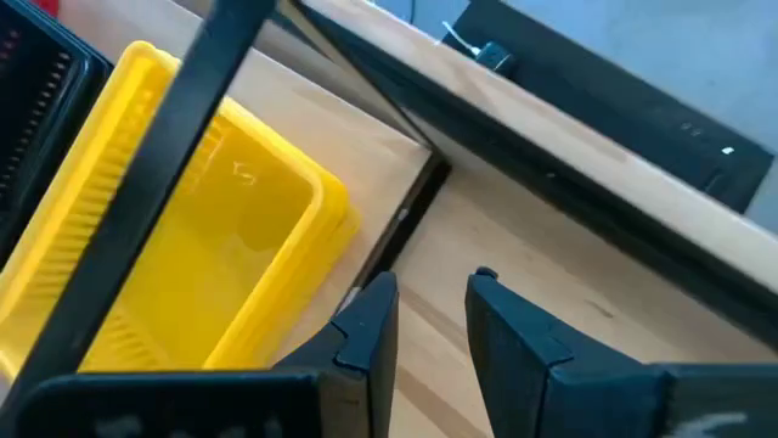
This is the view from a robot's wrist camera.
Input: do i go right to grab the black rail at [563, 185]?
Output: Yes.
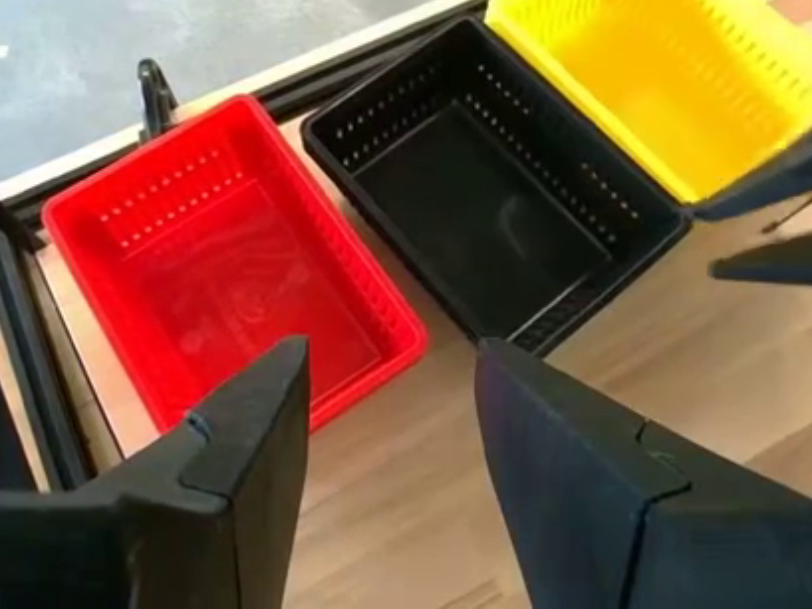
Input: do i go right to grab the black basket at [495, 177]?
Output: Yes.
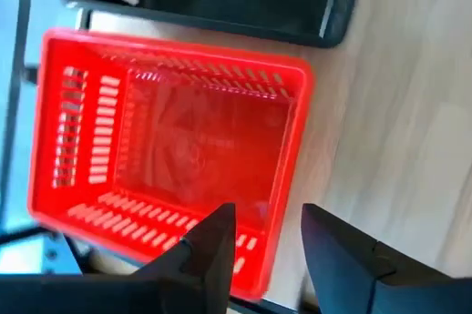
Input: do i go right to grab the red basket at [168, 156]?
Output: No.
